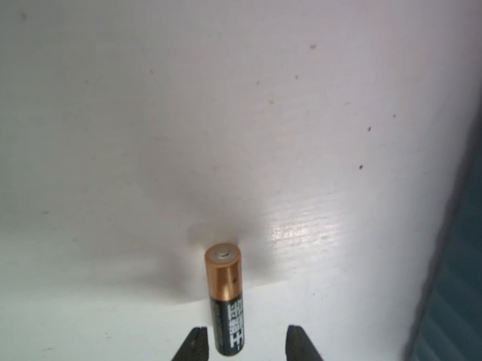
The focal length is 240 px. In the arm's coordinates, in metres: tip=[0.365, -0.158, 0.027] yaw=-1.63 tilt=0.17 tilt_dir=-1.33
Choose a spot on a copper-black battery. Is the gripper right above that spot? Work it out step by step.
Copper-black battery: at (226, 288)
Spot straight below the gripper: (247, 322)
Offset right in the image ≈ -0.008 m
Offset up in the image ≈ 0.023 m
Image right, in the arm's axes = (cos(yaw), sin(yaw)) = (cos(-1.63), sin(-1.63)) = (-0.059, -0.998)
Image up, in the arm's axes = (-sin(yaw), cos(yaw)) = (0.998, -0.059)
Move = offset right * image right + offset up * image up = -0.008 * (-0.059, -0.998) + 0.023 * (0.998, -0.059) = (0.023, 0.007) m
New position = tip + move = (0.365, -0.158) + (0.023, 0.007) = (0.388, -0.151) m
Length of the move = sqrt(0.023^2 + 0.007^2) = 0.024 m
Lined up (within 0.02 m)? 0.024 >= 0.02, so no
